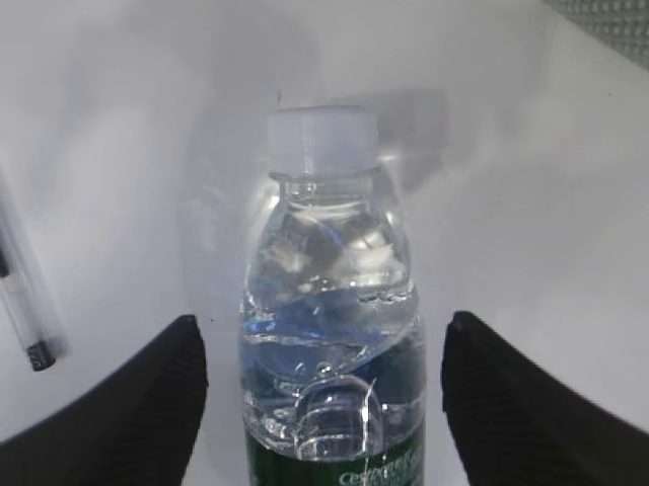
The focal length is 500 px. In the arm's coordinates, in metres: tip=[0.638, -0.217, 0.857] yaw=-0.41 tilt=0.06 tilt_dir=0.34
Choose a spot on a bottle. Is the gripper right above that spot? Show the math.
Bottle: at (332, 343)
Where the gripper would land: (311, 227)
Offset right in the image: about 0.004 m
Offset up in the image: about -0.014 m
Image right, in the arm's axes = (cos(yaw), sin(yaw)) = (cos(-0.41), sin(-0.41)) = (0.917, -0.399)
Image up, in the arm's axes = (-sin(yaw), cos(yaw)) = (0.399, 0.917)
Move = offset right * image right + offset up * image up = 0.004 * (0.917, -0.399) + (-0.014) * (0.399, 0.917) = (-0.002, -0.014) m
Target = tip + move = (0.638, -0.217) + (-0.002, -0.014) = (0.636, -0.231) m
Length of the move = sqrt((-0.002)^2 + (-0.014)^2) = 0.014 m
Lined up (within 0.02 m)? 0.014 < 0.02, so yes
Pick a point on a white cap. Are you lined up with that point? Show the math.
White cap: at (322, 141)
Where the gripper would land: (311, 227)
Offset right in the image: about 0.004 m
Offset up in the image: about 0.030 m
Image right, in the arm's axes = (cos(yaw), sin(yaw)) = (cos(-0.41), sin(-0.41)) = (0.917, -0.399)
Image up, in the arm's axes = (-sin(yaw), cos(yaw)) = (0.399, 0.917)
Move = offset right * image right + offset up * image up = 0.004 * (0.917, -0.399) + 0.030 * (0.399, 0.917) = (0.016, 0.026) m
Target = tip + move = (0.638, -0.217) + (0.016, 0.026) = (0.654, -0.191) m
Length of the move = sqrt(0.016^2 + 0.026^2) = 0.031 m
Lined up (within 0.02 m)? 0.031 >= 0.02, so no
